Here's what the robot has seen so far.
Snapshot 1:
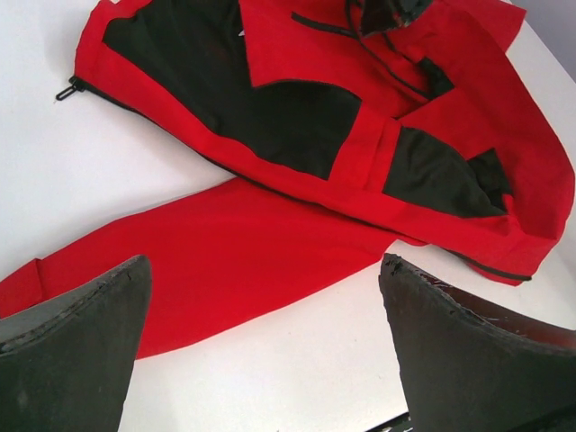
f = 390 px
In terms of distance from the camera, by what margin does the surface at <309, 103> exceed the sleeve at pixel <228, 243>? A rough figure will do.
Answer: It's 8 centimetres deeper.
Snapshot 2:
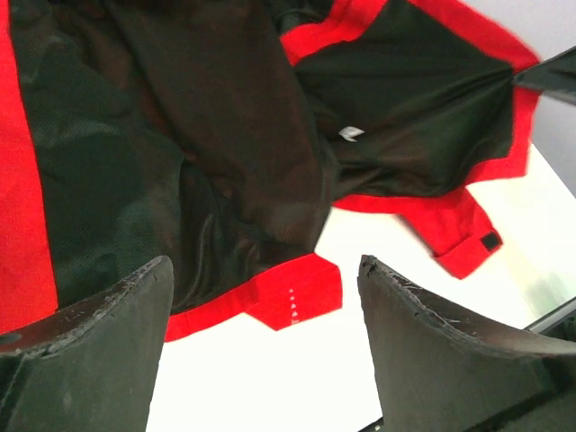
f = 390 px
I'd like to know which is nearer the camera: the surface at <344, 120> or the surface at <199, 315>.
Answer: Closer: the surface at <199, 315>
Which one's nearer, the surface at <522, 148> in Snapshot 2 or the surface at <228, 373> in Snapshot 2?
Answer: The closer one is the surface at <228, 373> in Snapshot 2.
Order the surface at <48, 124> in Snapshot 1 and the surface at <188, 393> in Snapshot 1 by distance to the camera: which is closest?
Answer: Closer: the surface at <188, 393> in Snapshot 1
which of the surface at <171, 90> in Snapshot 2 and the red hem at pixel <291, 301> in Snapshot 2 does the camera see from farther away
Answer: The surface at <171, 90> in Snapshot 2 is further.
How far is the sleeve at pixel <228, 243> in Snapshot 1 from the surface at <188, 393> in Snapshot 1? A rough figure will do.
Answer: Estimated: 15 centimetres.
